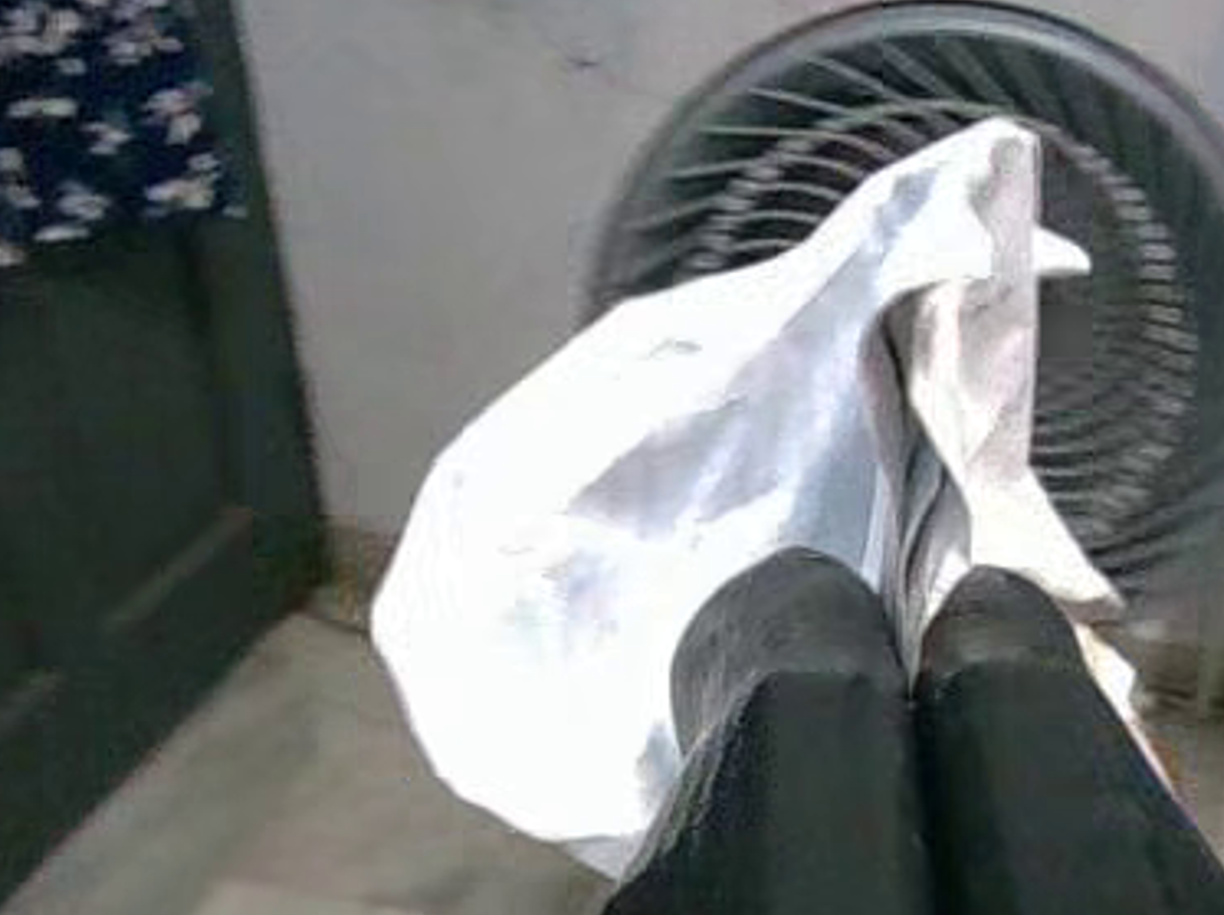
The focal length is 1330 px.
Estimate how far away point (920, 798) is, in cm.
7.1
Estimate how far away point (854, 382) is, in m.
0.113
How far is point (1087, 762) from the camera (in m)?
0.070
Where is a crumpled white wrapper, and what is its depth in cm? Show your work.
Pixel: (743, 454)
Edge pixels: (372, 631), (1030, 425)
Apparent span = sqrt((1030 - 372)**2 + (631 - 425)**2) = 689 px
Actual span ~ 5.9 cm
Depth = focal length * actual span / apparent span = 1330 * 5.9 / 689 = 11.4 cm
